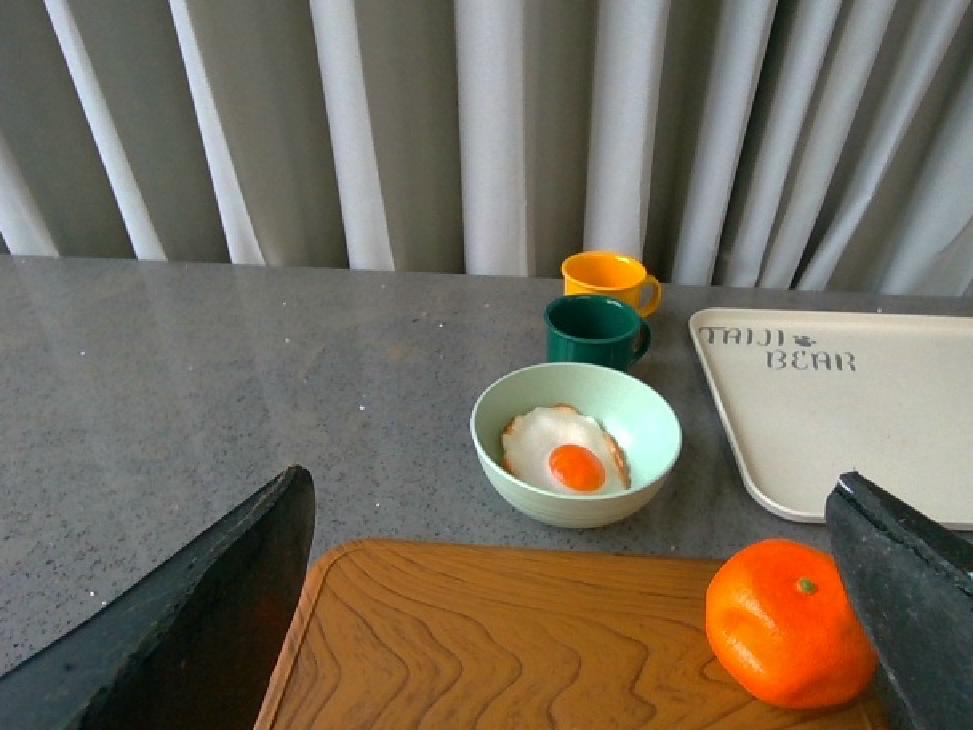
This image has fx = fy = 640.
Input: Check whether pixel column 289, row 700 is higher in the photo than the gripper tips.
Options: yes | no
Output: no
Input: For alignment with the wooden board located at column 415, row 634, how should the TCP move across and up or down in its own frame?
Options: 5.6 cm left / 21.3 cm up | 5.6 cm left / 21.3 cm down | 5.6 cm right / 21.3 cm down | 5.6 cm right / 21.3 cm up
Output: 5.6 cm left / 21.3 cm down
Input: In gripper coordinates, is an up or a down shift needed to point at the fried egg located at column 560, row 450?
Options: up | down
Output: down
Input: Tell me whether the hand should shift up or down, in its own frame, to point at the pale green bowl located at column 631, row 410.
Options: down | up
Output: down
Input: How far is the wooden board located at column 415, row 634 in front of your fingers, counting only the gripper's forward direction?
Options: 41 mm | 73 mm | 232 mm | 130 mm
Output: 130 mm
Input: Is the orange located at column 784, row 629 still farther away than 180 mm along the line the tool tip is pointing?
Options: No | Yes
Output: No
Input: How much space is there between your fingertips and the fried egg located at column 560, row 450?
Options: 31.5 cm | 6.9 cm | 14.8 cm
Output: 31.5 cm
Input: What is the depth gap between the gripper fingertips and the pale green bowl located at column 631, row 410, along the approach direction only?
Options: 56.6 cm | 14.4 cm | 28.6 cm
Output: 28.6 cm
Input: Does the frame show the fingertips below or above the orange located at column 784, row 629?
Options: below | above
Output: above
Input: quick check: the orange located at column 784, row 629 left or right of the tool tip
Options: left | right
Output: right
